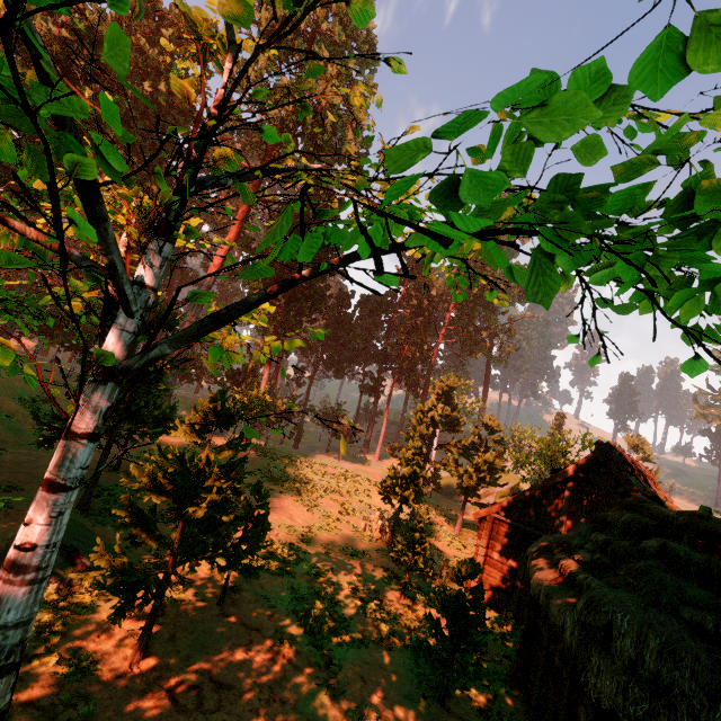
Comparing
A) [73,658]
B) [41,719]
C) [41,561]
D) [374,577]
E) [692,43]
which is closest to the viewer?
[692,43]

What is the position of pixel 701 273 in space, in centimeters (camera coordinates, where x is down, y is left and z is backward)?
(-61, -236, -250)

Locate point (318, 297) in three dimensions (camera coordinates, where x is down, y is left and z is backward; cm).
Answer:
(-733, 495, -4225)

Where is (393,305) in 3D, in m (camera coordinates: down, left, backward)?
(-8.98, -5.46, -59.28)

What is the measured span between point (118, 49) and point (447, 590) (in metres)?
12.1

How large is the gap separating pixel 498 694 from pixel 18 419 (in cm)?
2613

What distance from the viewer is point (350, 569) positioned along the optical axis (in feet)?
53.1

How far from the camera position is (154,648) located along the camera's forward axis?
864 cm

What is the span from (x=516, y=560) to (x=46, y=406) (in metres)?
28.5

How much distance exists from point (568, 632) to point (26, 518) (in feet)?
30.3

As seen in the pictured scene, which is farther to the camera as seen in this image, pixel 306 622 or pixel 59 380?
pixel 59 380

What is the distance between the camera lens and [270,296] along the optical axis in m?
4.11

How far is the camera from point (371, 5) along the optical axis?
336cm

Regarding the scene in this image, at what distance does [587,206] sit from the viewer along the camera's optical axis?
315cm

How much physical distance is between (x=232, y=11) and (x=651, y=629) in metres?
10.3

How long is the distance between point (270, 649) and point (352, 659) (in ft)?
7.77

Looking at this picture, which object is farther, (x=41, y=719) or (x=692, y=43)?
(x=41, y=719)

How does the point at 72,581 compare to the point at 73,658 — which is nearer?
the point at 73,658

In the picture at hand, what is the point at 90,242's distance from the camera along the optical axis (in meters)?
7.66

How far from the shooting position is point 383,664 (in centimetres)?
1045

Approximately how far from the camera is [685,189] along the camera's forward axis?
266 cm

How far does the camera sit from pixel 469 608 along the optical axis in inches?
377

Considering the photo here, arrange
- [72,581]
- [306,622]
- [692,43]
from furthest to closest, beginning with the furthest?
[306,622]
[72,581]
[692,43]
